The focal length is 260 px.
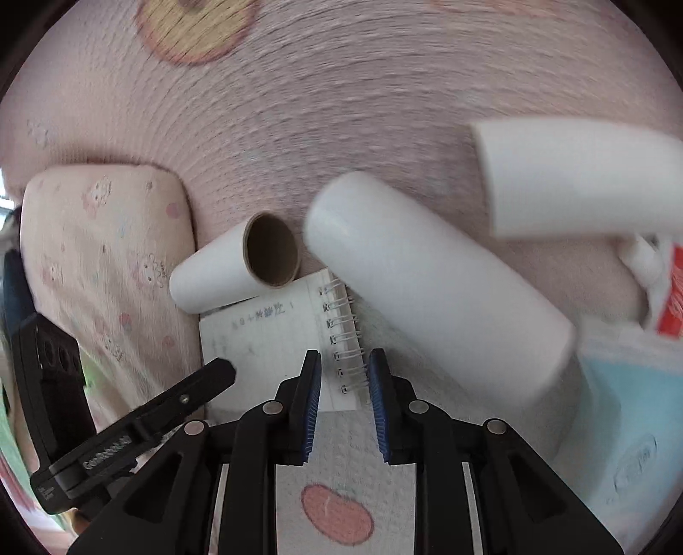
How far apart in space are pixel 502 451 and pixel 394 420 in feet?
0.122

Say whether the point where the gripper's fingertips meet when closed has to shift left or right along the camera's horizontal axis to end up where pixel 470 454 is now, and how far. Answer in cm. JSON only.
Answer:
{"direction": "right", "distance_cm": 3.9}

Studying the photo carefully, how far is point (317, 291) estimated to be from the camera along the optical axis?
0.135 m

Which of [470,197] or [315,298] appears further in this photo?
[315,298]

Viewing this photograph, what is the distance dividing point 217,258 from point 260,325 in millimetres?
49

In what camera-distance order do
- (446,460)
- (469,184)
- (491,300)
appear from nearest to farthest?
(446,460) < (491,300) < (469,184)

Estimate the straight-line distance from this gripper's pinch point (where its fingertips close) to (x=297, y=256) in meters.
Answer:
0.060

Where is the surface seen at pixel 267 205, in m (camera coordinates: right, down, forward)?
(-0.043, -0.049, 0.146)

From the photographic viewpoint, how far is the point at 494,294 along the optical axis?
76 millimetres

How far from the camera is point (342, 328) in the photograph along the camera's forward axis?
0.133m

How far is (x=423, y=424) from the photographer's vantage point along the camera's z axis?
0.228 feet

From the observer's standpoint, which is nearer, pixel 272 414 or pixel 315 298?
pixel 272 414

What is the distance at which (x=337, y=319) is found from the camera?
0.133m

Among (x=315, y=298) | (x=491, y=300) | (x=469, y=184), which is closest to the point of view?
(x=491, y=300)

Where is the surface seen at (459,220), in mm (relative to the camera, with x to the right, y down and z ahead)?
(51, -29, 103)

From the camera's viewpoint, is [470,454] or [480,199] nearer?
[470,454]

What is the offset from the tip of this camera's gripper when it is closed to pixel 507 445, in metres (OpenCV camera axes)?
(0.049, 0.011, -0.072)

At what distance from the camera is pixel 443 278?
0.266 feet

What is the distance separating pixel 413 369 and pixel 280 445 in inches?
2.83

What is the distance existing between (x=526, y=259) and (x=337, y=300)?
9.1cm

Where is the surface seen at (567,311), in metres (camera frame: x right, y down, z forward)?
(0.090, 0.009, 0.075)

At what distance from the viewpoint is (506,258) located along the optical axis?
3.60 inches

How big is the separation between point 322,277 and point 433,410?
84 millimetres

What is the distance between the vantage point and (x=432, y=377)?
11.1cm

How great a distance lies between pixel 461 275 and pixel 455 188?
0.155 feet

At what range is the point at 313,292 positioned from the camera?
13.6 centimetres
